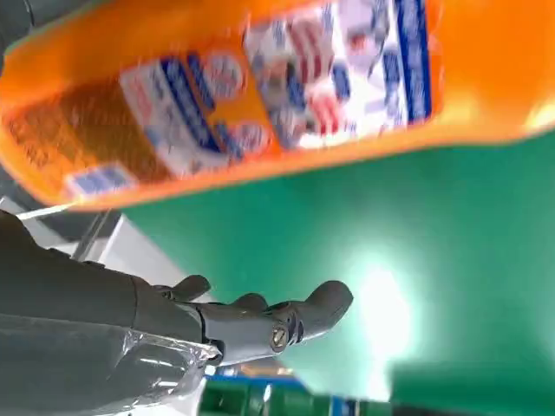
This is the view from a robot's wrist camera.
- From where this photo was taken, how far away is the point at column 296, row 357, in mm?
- roughly 470 millimetres
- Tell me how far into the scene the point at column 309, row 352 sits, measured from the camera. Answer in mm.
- roughly 452 millimetres
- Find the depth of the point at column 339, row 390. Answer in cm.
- roughly 53.7 centimetres
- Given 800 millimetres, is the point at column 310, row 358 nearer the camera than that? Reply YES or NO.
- YES
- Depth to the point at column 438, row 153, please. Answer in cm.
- roughly 20.2 centimetres
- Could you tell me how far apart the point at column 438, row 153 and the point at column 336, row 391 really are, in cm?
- roughly 45.1 centimetres
